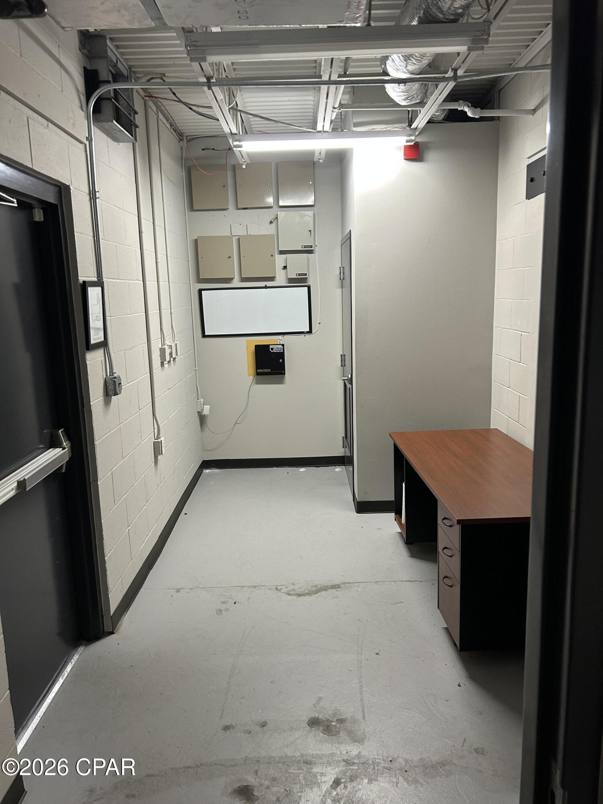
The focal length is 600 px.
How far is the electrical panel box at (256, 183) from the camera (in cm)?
560.9
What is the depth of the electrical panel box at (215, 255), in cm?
572.6
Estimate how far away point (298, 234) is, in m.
5.638
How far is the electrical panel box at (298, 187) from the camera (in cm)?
560.6
